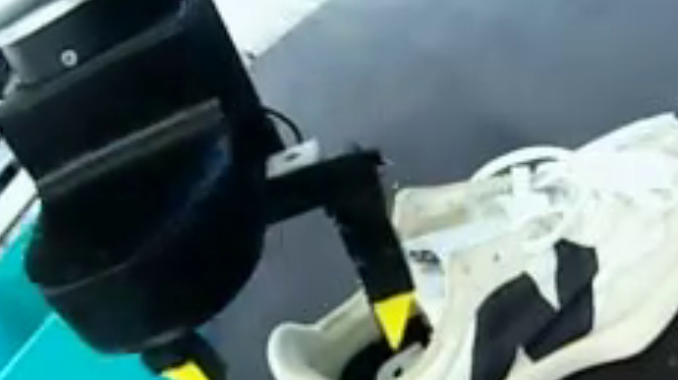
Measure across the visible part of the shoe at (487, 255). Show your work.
Real span ≈ 12.4 cm
Opposite edges: (439, 186), (571, 374)
Span in the image = sqrt((571 - 439)^2 + (374 - 186)^2) = 230 px
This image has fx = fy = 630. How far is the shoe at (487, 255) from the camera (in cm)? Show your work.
Distance = focal length * real span / span in the image = 630 * 12.4 / 230 = 34.0 cm
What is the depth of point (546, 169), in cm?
33.5
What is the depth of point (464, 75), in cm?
61.9
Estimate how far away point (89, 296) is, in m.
0.14
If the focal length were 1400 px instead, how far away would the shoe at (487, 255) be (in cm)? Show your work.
Distance = focal length * real span / span in the image = 1400 * 12.4 / 230 = 75.5 cm
